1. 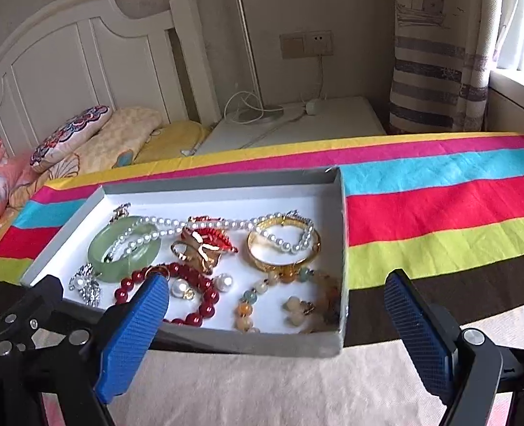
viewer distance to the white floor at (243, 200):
0.31 m
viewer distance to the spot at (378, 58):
0.87 m
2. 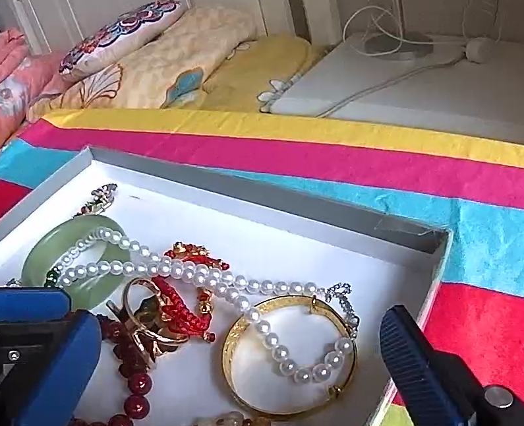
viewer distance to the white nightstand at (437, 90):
0.61 m
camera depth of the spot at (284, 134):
0.32 m
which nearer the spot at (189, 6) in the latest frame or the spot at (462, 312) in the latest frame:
the spot at (462, 312) in the latest frame
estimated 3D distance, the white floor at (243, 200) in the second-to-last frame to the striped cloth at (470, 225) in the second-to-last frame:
0.22 m
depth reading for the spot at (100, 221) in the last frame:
0.25 m
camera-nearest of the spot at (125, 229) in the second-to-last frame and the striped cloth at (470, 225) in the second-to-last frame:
the striped cloth at (470, 225) in the second-to-last frame
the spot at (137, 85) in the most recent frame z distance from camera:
0.81 m
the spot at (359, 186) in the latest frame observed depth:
0.25 m
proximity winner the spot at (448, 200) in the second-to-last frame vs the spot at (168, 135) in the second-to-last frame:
the spot at (448, 200) in the second-to-last frame
